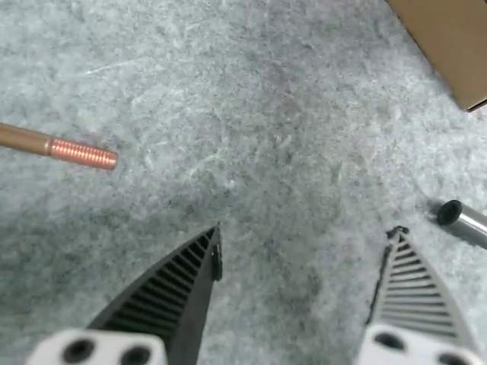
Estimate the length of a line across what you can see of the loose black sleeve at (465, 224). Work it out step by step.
Physical size ≈ 1.9 cm
Opposite edges: (458, 237), (473, 210)
Apparent size = √((473 − 458)² + (237 − 210)²) = 31 px
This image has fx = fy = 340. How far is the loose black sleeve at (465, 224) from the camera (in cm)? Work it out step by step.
Distance from the camera = focal length × physical size ÷ apparent size = 340 × 1.9 ÷ 31 = 20.8 cm
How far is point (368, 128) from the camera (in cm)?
22.0
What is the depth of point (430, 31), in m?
0.24
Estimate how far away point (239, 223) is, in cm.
17.8
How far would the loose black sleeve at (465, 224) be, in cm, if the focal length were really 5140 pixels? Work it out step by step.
Distance from the camera = focal length × physical size ÷ apparent size = 5140 × 1.9 ÷ 31 = 315.0 cm
